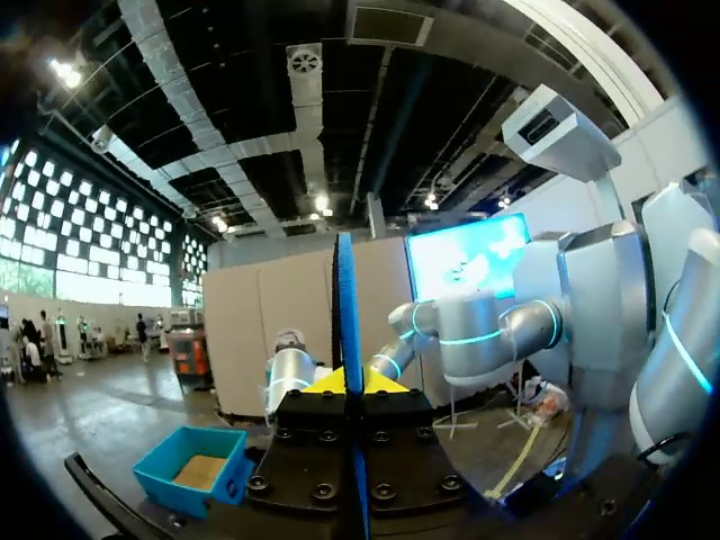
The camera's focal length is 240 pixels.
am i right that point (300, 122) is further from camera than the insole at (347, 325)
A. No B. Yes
B
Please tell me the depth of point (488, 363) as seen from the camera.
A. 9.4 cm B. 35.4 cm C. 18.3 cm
B
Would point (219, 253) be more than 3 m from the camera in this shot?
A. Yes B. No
A
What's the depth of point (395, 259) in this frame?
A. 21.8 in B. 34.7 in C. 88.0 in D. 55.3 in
C
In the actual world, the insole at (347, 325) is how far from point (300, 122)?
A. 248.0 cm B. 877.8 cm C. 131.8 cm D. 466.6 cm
D
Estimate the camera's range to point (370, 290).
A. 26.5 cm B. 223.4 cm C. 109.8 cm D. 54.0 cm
B
